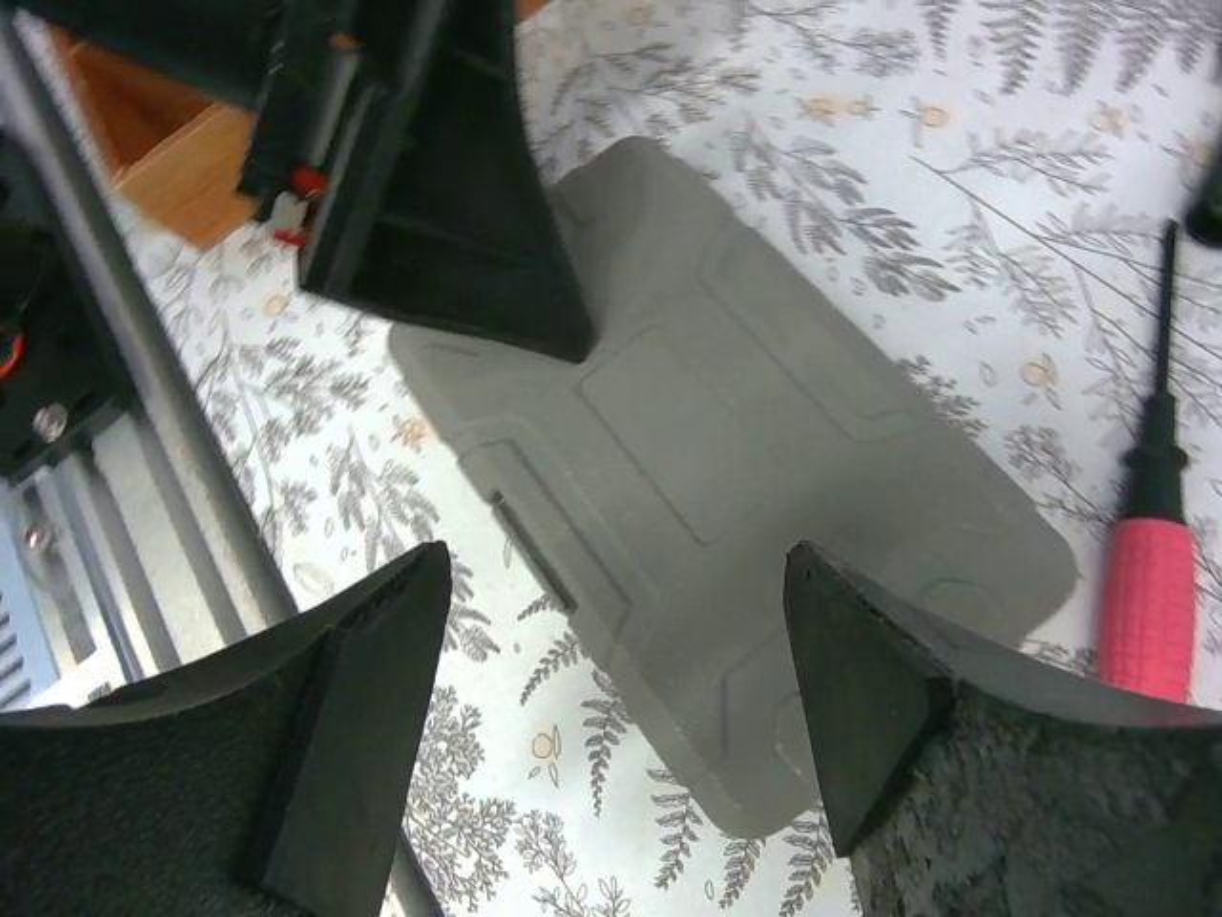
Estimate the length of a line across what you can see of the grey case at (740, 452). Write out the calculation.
Real size ≈ 11.3 cm
Opposite edges: (559, 601), (871, 346)
Size in the image = √((871 - 559)² + (601 - 346)²) = 403 px
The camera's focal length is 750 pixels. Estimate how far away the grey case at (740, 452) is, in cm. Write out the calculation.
Depth = focal length × real size / size in the image = 750 × 11.3 / 403 = 21.0 cm
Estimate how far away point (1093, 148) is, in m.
0.258
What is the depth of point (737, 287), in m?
0.223
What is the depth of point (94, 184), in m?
0.375
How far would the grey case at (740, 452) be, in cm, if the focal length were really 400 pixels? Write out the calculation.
Depth = focal length × real size / size in the image = 400 × 11.3 / 403 = 11.2 cm
